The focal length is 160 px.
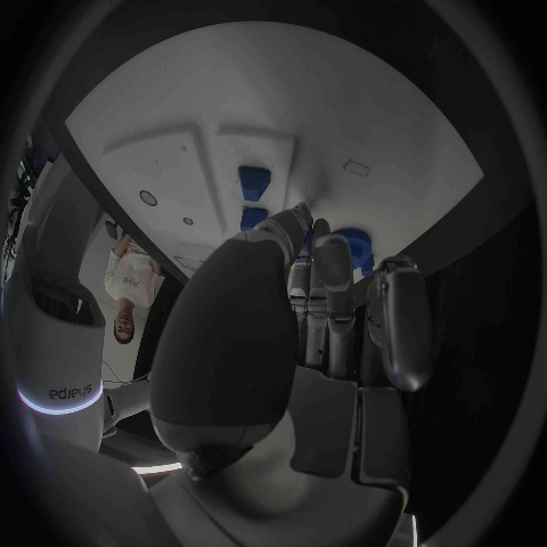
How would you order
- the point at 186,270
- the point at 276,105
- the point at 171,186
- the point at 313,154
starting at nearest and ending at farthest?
the point at 276,105 < the point at 313,154 < the point at 171,186 < the point at 186,270

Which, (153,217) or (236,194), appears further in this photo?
(153,217)

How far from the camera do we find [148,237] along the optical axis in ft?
0.72

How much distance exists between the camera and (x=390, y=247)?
0.16 meters

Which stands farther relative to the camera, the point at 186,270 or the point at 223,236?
the point at 186,270

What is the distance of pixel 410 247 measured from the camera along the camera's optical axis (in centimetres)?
15.2

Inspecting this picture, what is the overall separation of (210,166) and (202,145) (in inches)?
0.70

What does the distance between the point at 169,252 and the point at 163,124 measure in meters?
0.24

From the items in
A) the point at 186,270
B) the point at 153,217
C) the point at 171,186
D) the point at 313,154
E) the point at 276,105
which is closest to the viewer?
the point at 276,105

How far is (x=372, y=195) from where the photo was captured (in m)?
0.11

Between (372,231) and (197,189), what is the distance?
17.8cm

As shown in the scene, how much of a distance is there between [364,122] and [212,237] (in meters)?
0.20

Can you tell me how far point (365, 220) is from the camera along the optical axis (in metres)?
0.14

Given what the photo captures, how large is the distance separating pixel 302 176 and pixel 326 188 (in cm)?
2.2

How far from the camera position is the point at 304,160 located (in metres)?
0.10

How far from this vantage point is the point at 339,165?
0.317ft

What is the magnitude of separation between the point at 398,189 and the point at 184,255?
0.28 metres

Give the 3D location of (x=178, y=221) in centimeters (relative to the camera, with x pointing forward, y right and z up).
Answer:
(16.0, -11.8, 5.1)

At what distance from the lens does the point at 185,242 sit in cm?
22.1

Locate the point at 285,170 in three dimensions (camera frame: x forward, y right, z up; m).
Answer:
(0.099, 0.007, 0.058)

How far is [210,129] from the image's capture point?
8.2cm

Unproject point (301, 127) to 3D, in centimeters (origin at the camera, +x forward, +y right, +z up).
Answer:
(7.9, 1.6, 7.4)

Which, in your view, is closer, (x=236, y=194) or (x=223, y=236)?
(x=236, y=194)
